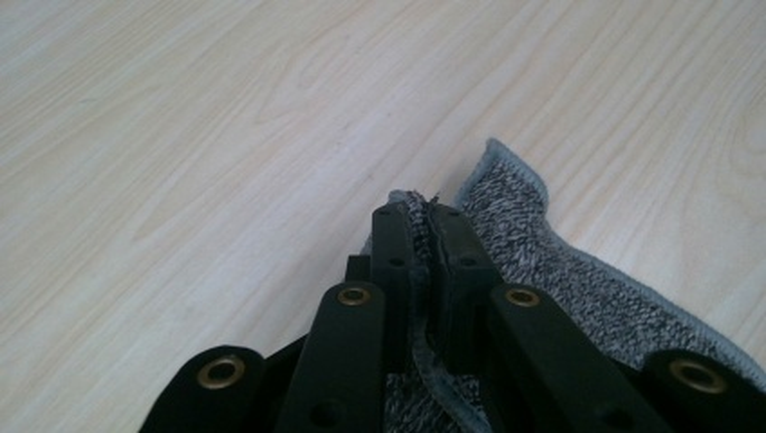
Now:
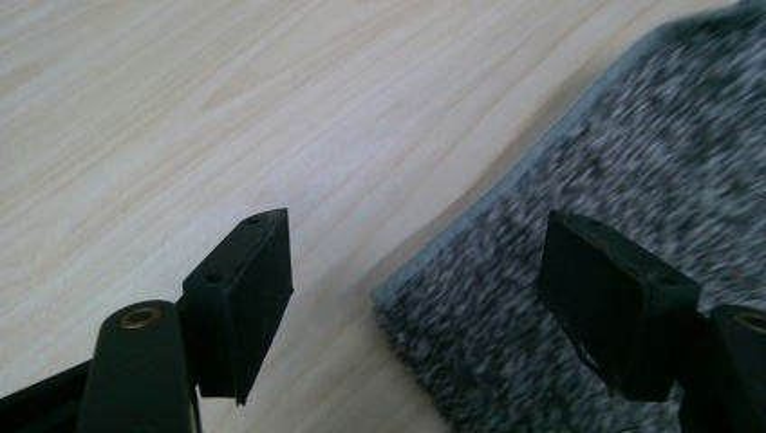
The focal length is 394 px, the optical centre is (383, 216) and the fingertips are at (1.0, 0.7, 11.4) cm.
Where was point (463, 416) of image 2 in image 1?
out of view
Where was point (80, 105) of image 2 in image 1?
[30, 251]
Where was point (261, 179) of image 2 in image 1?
[186, 297]
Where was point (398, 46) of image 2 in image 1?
[292, 160]
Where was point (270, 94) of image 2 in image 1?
[188, 220]
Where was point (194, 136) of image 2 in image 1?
[129, 266]
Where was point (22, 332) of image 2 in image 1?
out of view
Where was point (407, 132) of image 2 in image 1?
[305, 238]
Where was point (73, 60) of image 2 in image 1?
[20, 211]
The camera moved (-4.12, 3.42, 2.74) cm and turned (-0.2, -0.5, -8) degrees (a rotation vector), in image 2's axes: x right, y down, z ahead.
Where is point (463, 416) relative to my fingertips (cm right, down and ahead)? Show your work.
Same point in image 1: out of view, so can't triangulate
Depth by eye ~ 11.3 cm
Right of the camera = (x - centre x) * depth / focal length = (463 - 383) * 11.3 / 394 = 2.3 cm
Down from the camera = (y - centre y) * depth / focal length = (416 - 216) * 11.3 / 394 = 5.7 cm
From the fingertips = (right, down, depth) - fingertips = (2.3, 5.7, 11.3) - (1.0, 0.7, 11.4) = (1.3, 5.0, -0.1) cm
Between the fingers? no
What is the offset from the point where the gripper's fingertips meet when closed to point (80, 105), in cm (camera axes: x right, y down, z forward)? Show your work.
Same point in image 1: (30, 251)
Lens distortion: small
Without the rotation = (30, 251) rotated by (0.2, 0.5, 8) degrees = (35, 201)
Disparity in y = 201 - 105 = 96 px
Pixels from centre = 201 - 216 = -15 px
Depth = (focal length * move down - pixels from centre * move ahead) / disparity = (394 * 3.42 - (-15) * 2.74) / 96 = (1347.48 - (-41.1)) / 96 = 1388.58 / 96 = 14.5 cm
Right of the camera ~ -11.3 cm
Down from the camera ~ -4.2 cm
From the fingertips = (right, down, depth) - fingertips = (-11.3, -4.2, 14.5) - (1.0, 0.7, 11.4) = (-12.3, -4.9, 3.1) cm
Between the fingers? no
